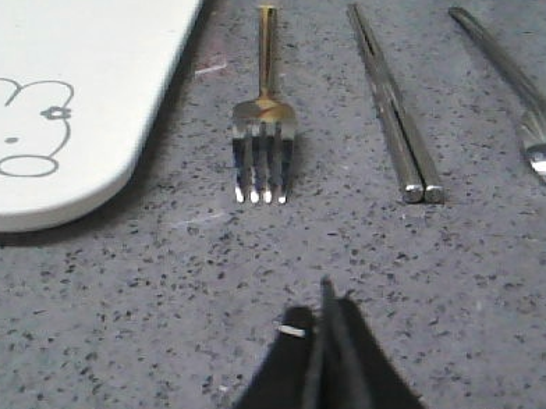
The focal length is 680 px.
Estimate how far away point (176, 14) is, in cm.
36.5
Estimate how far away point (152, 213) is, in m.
0.227
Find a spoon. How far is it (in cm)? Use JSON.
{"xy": [539, 107], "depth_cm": 29.3}
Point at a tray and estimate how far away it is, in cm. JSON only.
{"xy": [11, 75], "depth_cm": 29.8}
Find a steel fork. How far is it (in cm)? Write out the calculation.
Pixel: (262, 117)
Endpoints: (236, 105), (289, 105)
Span in pixels = 289 − 236 = 53 px
Physical span ≈ 2.0 cm
Depth = focal length × physical span / span in pixels = 680 × 2.0 / 53 = 25.7 cm
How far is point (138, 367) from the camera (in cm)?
17.5
